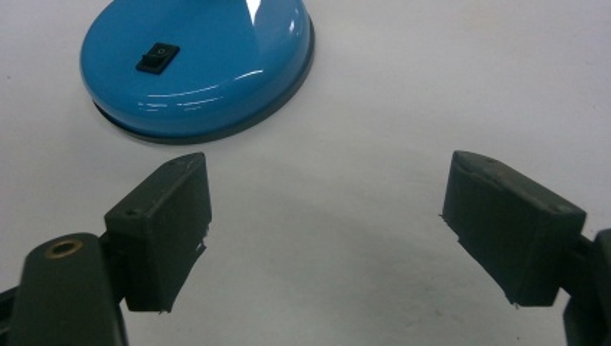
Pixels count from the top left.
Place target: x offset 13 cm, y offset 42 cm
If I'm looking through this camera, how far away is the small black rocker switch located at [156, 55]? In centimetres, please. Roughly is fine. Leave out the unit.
17
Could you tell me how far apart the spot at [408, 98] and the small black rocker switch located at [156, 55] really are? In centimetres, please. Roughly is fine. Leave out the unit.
14
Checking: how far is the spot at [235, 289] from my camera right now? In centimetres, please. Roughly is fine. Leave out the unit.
13
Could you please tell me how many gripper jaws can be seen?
Two jaws
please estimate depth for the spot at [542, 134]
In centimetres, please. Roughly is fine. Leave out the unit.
16
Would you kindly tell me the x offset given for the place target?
13 cm
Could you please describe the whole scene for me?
A glossy blue rounded base with a black switch on it rests on a plain whitish surface, near the top left of the view. The dark jaws of a gripper reach in from the left and right edges, with empty surface between them.
